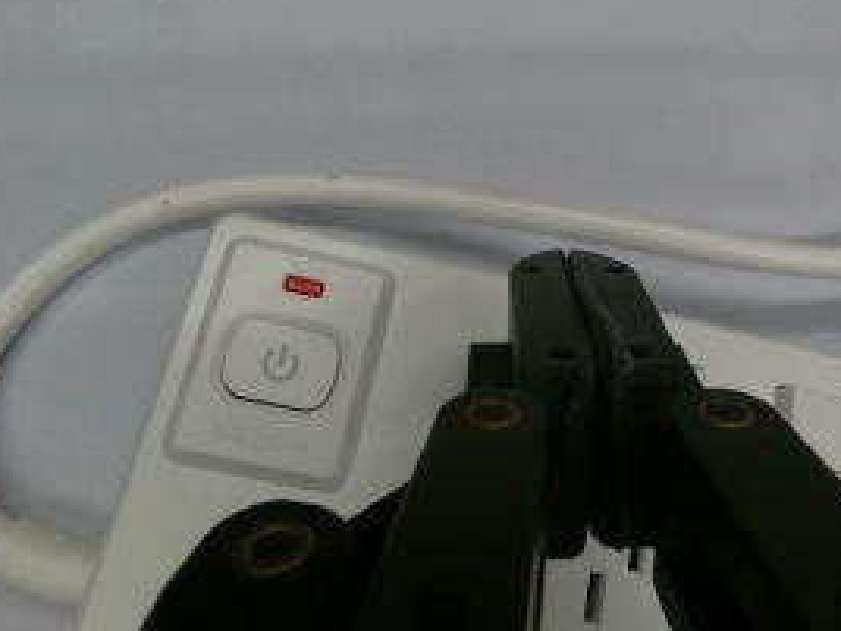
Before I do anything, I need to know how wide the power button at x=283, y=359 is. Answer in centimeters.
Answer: 1.7cm
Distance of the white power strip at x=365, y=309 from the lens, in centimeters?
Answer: 11.6cm
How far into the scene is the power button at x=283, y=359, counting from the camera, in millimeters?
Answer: 111mm
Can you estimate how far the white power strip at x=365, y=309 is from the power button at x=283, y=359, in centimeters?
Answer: 1.5cm
